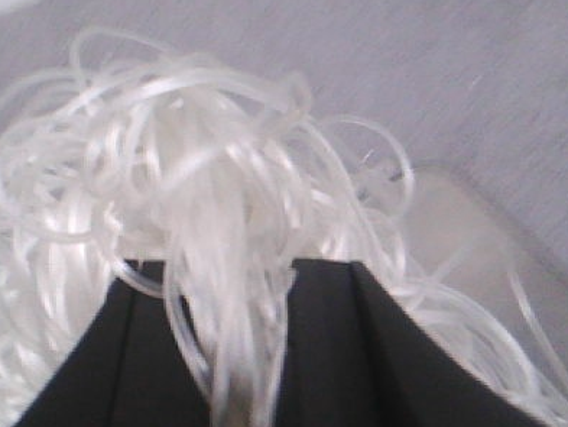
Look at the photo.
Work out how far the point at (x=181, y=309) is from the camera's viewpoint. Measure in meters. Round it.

0.10 m

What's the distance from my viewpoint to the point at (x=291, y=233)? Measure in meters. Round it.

0.13 m

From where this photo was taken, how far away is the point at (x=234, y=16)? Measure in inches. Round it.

21 in

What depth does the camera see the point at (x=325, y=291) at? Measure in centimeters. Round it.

11 cm

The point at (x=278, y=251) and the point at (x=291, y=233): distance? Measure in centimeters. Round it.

1 cm

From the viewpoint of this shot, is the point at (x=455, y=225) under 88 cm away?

Yes

